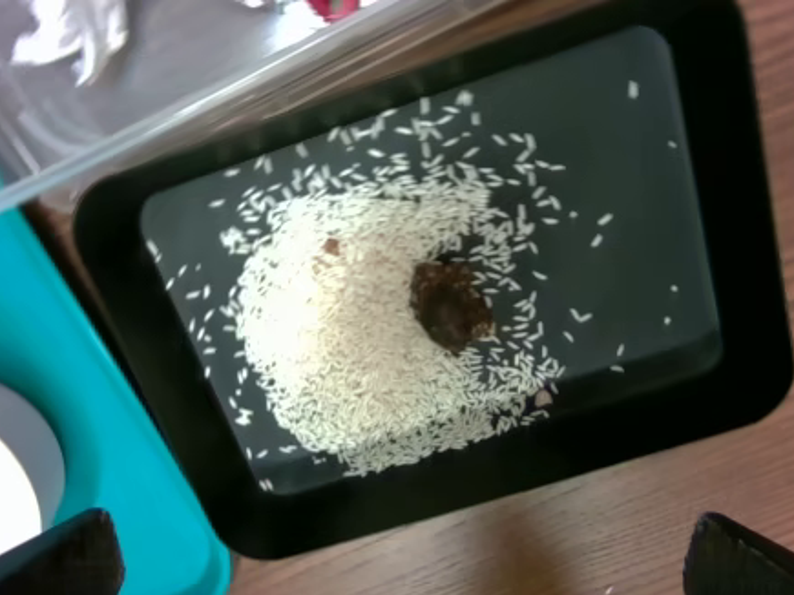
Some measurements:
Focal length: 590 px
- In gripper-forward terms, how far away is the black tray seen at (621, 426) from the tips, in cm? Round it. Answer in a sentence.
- In the pointing direction, the distance still to close between the jaws and the black tray seen at (621, 426) is 17 cm.
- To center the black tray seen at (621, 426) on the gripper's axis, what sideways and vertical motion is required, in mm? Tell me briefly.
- Go 108 mm to the right and 94 mm down.
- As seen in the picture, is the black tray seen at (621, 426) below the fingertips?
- No.
